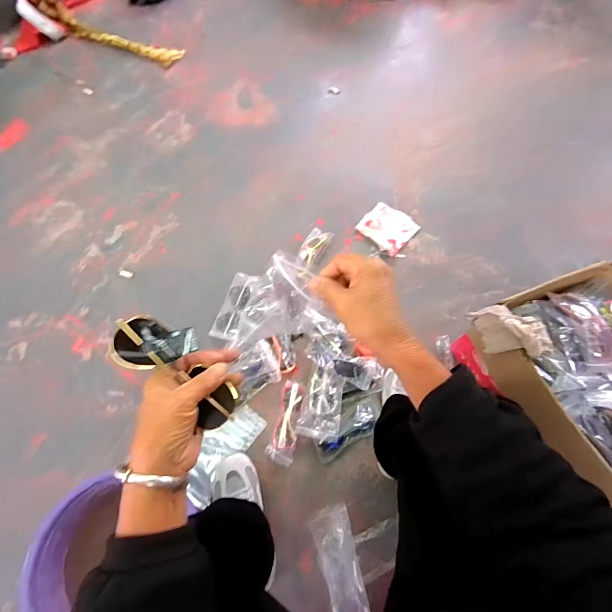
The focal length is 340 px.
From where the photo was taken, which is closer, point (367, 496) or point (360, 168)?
point (367, 496)

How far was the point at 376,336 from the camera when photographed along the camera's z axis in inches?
11.81

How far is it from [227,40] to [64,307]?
121.6cm

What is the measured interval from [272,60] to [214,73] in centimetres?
23.5

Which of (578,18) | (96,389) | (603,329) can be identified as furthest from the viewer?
(578,18)

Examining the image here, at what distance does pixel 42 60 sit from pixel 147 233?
0.991 metres

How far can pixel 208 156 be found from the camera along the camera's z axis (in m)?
1.086

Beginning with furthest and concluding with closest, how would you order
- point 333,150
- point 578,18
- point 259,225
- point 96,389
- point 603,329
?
point 578,18, point 333,150, point 259,225, point 96,389, point 603,329

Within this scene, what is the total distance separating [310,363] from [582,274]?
0.588 m

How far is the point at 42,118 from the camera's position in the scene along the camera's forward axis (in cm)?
122.5

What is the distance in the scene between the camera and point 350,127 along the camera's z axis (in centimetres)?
119.3

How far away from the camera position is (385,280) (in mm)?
306

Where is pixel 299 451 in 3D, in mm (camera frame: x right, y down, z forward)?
(-14, 326, 753)

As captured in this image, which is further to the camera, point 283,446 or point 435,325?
point 435,325

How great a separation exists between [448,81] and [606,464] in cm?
144.2

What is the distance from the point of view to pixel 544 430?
622 millimetres

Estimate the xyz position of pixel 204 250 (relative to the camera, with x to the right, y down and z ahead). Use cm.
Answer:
(-30.1, -16.5, 99.3)

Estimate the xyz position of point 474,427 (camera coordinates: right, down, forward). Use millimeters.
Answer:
(140, 101, 280)

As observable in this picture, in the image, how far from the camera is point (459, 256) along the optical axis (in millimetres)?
1007

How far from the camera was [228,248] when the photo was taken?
1004 millimetres

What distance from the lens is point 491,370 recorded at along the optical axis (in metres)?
0.699

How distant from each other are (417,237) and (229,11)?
1279 millimetres

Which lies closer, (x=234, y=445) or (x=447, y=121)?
(x=234, y=445)
